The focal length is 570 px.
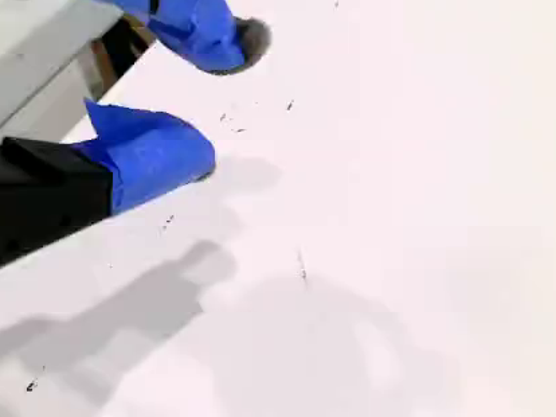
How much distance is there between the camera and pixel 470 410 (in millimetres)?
123

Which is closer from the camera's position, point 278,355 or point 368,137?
point 278,355

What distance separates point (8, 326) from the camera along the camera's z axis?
0.519 feet

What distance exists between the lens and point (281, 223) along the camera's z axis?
0.171 meters

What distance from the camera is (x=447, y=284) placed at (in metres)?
0.147

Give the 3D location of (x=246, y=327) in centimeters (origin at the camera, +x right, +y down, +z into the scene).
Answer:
(-0.8, 3.2, 14.6)

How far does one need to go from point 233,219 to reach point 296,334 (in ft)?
0.156

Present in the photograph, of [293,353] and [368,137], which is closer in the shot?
[293,353]

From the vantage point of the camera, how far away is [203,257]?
16.5cm

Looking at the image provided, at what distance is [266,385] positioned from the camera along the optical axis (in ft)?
0.438

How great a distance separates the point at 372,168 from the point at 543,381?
8.1 cm

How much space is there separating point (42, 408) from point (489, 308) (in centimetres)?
10.7

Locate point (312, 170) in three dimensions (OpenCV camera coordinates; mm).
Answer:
(11, -14, 187)

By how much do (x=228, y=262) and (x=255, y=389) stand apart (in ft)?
0.134

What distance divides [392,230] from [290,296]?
0.118 ft

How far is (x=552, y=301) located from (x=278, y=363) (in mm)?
65

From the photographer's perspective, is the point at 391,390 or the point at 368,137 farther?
the point at 368,137

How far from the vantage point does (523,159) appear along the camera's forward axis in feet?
0.579

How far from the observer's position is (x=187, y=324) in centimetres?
14.9

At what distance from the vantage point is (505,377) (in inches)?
5.02

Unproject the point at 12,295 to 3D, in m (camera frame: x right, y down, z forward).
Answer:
(-0.075, 0.027, 0.166)
